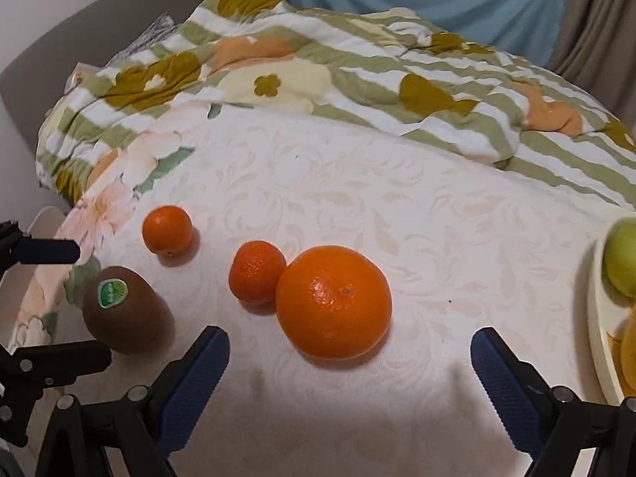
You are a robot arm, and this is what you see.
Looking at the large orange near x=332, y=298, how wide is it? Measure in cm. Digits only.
5.5
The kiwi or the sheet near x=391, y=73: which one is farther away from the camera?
sheet
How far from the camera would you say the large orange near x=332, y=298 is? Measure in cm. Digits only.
12.9
